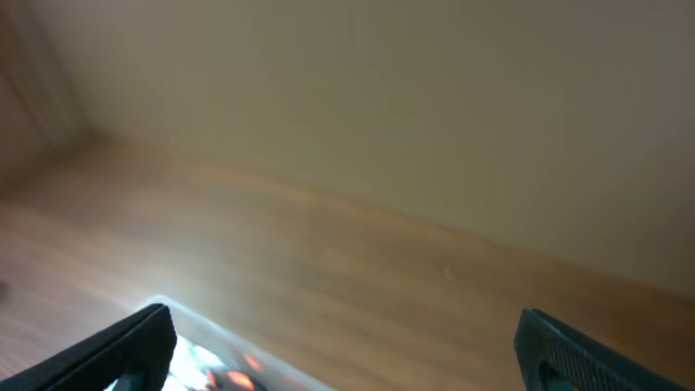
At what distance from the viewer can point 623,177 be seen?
0.53m

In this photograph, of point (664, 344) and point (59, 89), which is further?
point (59, 89)

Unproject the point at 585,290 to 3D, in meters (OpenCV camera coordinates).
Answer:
(0.440, 0.175, 0.635)

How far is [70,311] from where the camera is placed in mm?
574

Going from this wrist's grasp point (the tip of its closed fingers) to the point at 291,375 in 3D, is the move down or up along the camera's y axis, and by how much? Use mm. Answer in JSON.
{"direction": "down", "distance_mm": 230}

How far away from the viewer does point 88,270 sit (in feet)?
2.07

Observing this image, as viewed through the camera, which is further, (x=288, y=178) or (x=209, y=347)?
(x=288, y=178)

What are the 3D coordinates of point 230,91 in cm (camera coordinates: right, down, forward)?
(-22.2, -20.0, 68.7)

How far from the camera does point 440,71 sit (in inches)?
20.60

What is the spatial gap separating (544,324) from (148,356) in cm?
9.4

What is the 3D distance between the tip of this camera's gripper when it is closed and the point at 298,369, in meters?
0.49

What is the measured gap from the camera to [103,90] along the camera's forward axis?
817 mm

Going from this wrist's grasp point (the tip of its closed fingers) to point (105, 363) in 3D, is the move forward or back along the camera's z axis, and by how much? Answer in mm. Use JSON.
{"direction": "back", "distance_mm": 26}

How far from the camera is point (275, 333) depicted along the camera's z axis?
1.833 ft

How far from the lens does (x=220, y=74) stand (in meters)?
0.67

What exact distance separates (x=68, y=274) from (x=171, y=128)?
1.200 feet

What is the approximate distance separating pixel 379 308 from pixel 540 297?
0.954ft

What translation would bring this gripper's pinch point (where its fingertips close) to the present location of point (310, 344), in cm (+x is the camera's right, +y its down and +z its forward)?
(-5.3, 20.0, 45.4)

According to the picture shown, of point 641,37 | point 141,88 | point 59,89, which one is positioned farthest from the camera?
point 59,89

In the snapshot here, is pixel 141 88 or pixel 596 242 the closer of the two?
pixel 596 242

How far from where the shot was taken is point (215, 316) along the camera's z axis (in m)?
0.58

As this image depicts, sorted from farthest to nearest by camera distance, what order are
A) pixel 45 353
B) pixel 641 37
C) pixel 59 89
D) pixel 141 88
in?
1. pixel 59 89
2. pixel 141 88
3. pixel 45 353
4. pixel 641 37

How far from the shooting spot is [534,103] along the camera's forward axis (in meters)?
0.51

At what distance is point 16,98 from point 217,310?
685 mm

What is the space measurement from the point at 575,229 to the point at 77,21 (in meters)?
1.04

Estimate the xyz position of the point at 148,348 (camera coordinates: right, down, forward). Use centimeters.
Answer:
(-4.7, 3.7, 8.3)

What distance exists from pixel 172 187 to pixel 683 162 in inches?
36.42
